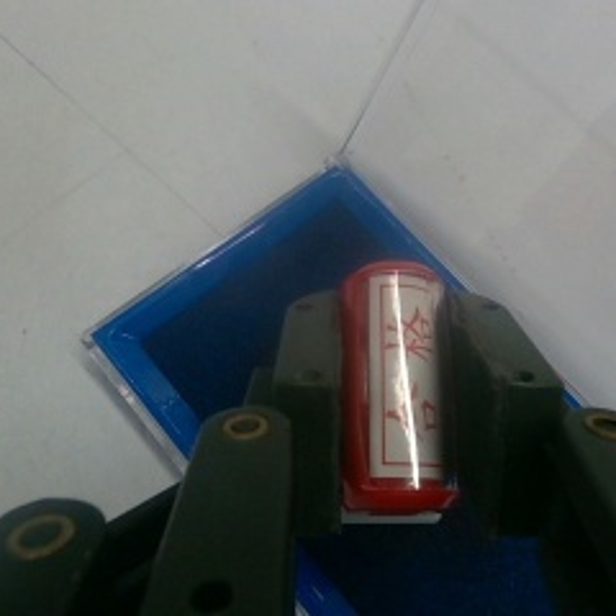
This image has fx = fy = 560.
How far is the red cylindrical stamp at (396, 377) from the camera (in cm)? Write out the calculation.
True size ≈ 4.4 cm
Opposite edges: (394, 262), (400, 511)
Size in pixels = √((400 - 394)² + (511 - 262)²) = 249 px
Distance = focal length × true size / size in pixels = 560 × 4.4 / 249 = 9.9 cm
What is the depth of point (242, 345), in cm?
14.1
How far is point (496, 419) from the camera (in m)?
0.075
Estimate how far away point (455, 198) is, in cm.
18.2
